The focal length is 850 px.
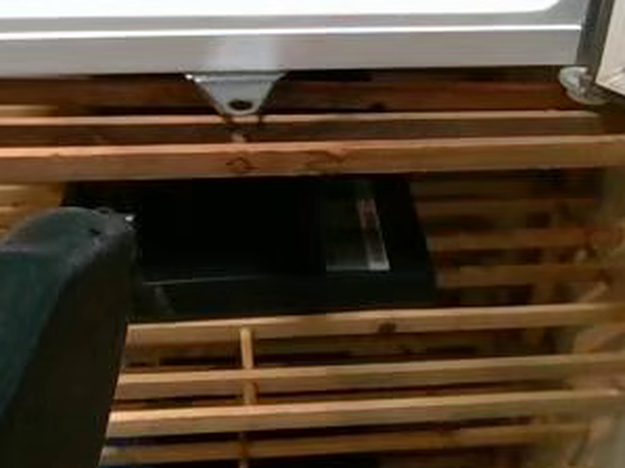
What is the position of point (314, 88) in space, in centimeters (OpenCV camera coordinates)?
(0.1, -7.9, 45.0)

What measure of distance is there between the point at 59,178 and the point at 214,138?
0.075 m

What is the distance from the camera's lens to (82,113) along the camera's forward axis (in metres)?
0.437

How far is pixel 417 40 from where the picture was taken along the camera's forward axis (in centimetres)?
43.8

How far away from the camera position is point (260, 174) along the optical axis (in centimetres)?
40.3

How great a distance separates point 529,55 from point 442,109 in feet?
0.184

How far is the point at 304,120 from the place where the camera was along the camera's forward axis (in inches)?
16.46

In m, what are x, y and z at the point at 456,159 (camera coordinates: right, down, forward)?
(0.070, -0.037, 0.409)

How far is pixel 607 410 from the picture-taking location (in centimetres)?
56.5

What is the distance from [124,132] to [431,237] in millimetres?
270

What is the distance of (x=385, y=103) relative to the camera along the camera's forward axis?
45.3 centimetres

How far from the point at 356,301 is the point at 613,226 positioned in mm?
214

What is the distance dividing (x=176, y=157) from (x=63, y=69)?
0.087 m

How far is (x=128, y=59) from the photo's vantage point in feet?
1.400

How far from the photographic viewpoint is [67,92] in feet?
1.424

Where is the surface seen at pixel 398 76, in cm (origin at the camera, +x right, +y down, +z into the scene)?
(4.7, -8.8, 45.8)

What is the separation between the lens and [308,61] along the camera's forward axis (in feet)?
1.437
